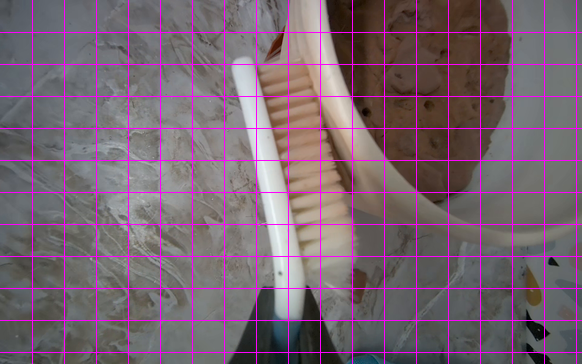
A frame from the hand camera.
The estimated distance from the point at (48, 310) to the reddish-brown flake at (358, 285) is 33.7 centimetres.
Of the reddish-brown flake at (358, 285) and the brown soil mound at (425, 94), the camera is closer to the brown soil mound.
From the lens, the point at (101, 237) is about 21.2 centimetres away.
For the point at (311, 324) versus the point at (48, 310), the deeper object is the point at (48, 310).
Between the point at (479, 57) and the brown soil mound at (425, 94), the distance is 5.9 centimetres.
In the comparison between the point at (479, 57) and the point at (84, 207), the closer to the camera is the point at (479, 57).
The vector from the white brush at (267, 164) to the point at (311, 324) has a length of 5.3 centimetres.
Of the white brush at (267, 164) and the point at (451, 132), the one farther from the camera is the point at (451, 132).
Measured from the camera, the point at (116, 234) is 21.5 centimetres away.
